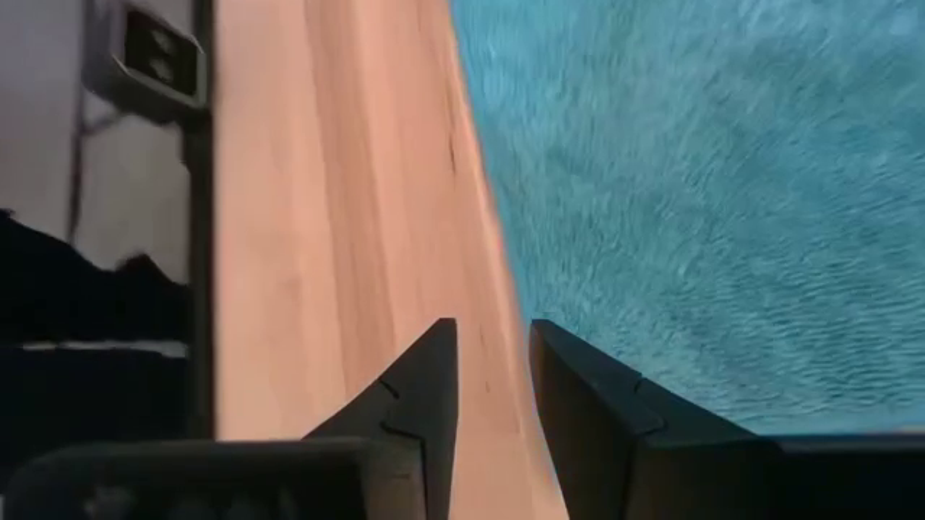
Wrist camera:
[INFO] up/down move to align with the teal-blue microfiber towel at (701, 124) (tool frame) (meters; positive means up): 0.04
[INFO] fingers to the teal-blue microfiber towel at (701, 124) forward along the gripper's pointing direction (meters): 0.07
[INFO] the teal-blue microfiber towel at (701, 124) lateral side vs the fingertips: right
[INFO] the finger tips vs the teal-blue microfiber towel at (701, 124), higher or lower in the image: lower
